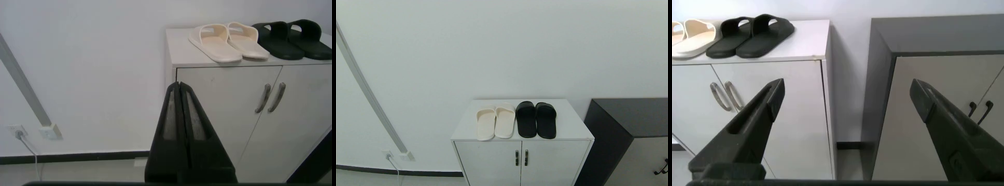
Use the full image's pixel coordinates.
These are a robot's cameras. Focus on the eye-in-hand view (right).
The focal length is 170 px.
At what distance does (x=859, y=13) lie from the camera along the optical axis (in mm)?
689

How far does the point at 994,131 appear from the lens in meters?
0.69

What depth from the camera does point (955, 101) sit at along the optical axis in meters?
0.57
